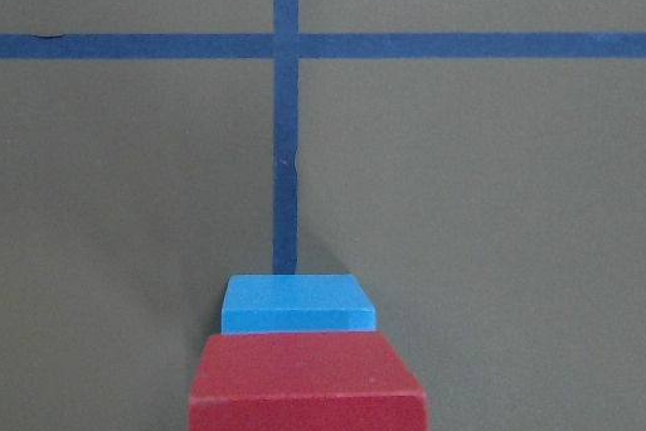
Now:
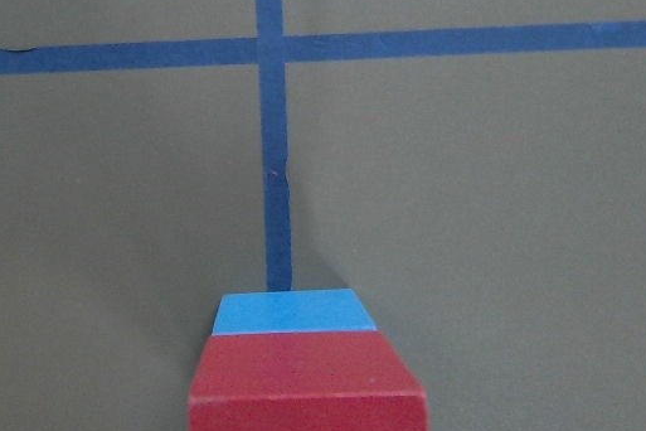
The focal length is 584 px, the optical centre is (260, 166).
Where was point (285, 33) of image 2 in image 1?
[300, 30]
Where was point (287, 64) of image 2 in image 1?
[301, 60]
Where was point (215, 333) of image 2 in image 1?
[225, 309]
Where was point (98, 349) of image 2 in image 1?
[111, 323]
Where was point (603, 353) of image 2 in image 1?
[589, 346]
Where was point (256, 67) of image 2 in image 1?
[271, 61]
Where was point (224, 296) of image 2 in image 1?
[232, 277]
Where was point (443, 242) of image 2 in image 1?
[442, 235]
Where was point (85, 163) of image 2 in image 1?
[105, 146]
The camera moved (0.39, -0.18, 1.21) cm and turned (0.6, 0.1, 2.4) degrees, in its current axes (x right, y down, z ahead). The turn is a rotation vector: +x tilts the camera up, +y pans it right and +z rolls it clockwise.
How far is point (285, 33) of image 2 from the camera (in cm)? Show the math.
In image 1: (300, 30)
Lens distortion: small
Corrected for the turn = (300, 30) rotated by (-0.6, -0.1, -2.4) degrees = (293, 35)
Disparity in x = 293 - 285 = 8 px, too small to triangulate
Depth: about 22.4 cm
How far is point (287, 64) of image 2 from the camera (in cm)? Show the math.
In image 1: (301, 60)
Lens distortion: small
Corrected for the turn = (301, 60) rotated by (-0.6, -0.1, -2.4) degrees = (296, 65)
Disparity in x = 296 - 287 = 9 px, too small to triangulate
Depth: about 22.4 cm
